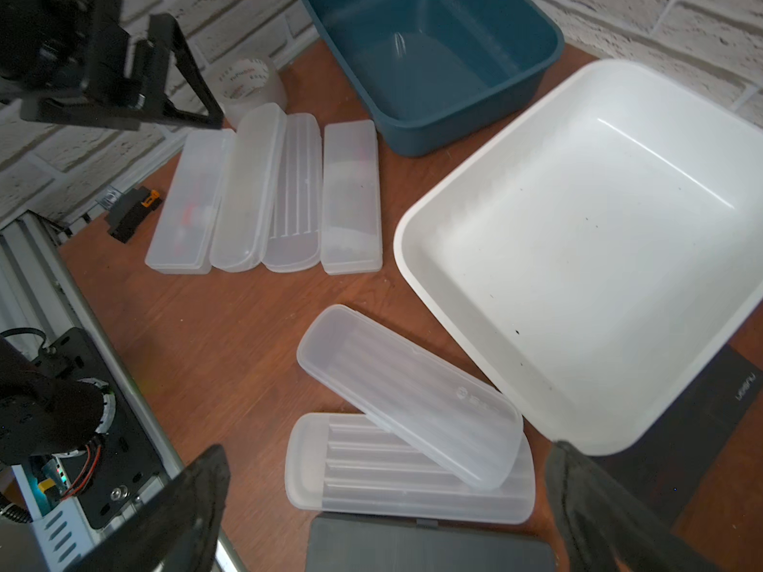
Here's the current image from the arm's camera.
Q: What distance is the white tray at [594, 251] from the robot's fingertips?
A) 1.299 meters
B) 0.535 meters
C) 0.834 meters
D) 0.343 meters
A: D)
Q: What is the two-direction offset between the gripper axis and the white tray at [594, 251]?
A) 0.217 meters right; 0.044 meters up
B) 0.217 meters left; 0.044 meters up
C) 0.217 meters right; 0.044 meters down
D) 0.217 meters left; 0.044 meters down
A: C)
